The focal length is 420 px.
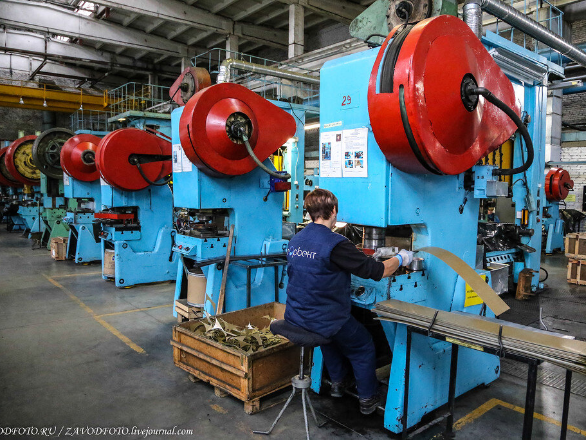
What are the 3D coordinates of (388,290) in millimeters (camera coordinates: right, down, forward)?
(564, 415, 2458)

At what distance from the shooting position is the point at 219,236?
169 inches

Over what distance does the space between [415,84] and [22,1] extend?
13067 mm

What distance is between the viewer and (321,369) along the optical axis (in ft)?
9.63

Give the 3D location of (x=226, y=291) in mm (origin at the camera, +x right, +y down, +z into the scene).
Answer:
(-672, 725, 4238)

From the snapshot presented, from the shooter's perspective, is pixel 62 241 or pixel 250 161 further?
pixel 62 241

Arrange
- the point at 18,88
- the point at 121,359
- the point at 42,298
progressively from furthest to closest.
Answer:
the point at 18,88, the point at 42,298, the point at 121,359

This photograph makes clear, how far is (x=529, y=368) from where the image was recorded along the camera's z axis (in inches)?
71.7

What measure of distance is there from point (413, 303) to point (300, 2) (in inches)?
347

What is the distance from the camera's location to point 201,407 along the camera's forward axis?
283 cm

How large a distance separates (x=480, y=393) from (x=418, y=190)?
1.63m

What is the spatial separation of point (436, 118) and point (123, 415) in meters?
2.63

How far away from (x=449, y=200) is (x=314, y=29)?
1203 centimetres

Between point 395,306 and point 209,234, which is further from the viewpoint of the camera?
point 209,234

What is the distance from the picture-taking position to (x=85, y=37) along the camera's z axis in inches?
472

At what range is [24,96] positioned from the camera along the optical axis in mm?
12207

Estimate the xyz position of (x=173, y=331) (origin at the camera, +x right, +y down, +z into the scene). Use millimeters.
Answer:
(-917, 858, 3228)

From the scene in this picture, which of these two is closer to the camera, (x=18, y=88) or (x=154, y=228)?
(x=154, y=228)

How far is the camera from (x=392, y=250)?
2.58 metres

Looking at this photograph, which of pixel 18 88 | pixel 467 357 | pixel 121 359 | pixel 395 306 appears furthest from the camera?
pixel 18 88

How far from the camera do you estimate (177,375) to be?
3.34 metres

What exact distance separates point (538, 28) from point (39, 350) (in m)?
6.53

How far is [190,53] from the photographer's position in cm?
1390
